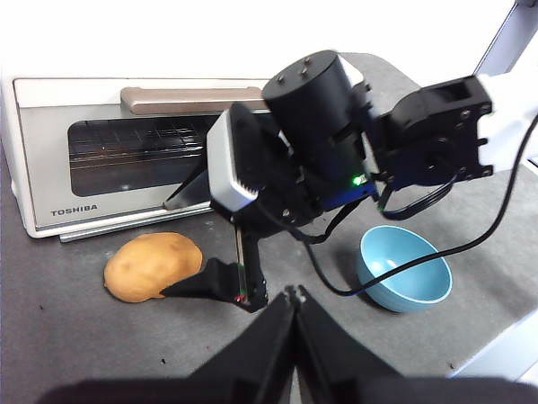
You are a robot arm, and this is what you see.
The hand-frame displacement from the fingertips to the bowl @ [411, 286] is 0.15 meters to the right, 0.20 meters down and 0.36 meters forward.
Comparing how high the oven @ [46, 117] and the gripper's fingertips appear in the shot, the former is higher.
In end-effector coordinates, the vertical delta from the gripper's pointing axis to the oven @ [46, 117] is 0.03 meters up.
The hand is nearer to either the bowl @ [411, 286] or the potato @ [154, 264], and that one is the potato.
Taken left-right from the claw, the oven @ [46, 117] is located 0.20 meters to the left.
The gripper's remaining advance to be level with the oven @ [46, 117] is 0.23 meters.
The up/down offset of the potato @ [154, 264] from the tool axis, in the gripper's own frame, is 0.11 meters down.
